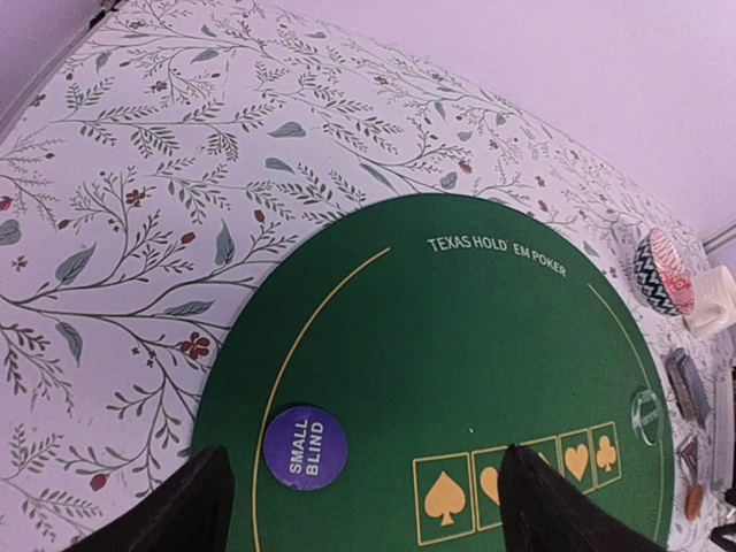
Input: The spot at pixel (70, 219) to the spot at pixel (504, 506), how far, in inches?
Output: 10.4 in
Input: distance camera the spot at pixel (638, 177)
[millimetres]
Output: 563 mm
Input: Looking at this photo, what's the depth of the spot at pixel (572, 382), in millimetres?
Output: 298 mm
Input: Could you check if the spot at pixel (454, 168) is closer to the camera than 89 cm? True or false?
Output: true
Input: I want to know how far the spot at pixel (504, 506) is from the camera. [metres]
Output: 0.087 m
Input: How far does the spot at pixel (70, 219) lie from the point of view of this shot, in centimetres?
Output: 19.6 cm
